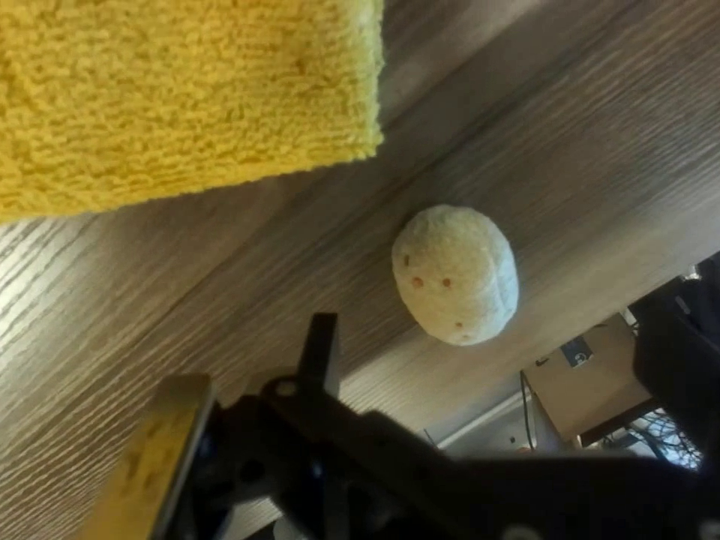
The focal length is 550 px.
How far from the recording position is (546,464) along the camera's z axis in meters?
0.087

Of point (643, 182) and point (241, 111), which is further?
point (643, 182)

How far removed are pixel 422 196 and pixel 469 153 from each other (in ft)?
0.067

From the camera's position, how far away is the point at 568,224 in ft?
0.669

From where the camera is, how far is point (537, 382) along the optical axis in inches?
58.09

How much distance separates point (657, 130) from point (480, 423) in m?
1.765

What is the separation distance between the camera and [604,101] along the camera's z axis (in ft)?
0.544

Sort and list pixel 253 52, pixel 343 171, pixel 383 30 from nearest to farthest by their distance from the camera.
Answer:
pixel 253 52 < pixel 383 30 < pixel 343 171

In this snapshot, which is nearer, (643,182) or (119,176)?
(119,176)

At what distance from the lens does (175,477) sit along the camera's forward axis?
0.288 feet

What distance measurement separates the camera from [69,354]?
0.196 m

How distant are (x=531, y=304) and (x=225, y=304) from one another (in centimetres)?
12.8

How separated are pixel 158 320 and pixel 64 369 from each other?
40mm

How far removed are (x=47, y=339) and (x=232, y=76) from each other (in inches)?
4.84

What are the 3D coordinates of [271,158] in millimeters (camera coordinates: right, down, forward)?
(-20, -25, 127)

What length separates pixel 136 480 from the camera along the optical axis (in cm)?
8.8

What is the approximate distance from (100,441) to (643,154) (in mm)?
242

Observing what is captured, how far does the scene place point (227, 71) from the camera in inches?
4.52

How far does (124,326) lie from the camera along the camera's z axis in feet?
0.631

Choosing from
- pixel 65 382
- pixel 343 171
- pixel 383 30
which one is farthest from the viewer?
pixel 65 382

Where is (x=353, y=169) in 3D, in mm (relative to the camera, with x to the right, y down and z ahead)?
(-2, -30, 165)

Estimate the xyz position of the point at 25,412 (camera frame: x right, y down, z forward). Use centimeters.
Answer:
(-12.4, 5.3, 21.4)

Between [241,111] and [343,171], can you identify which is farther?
[343,171]
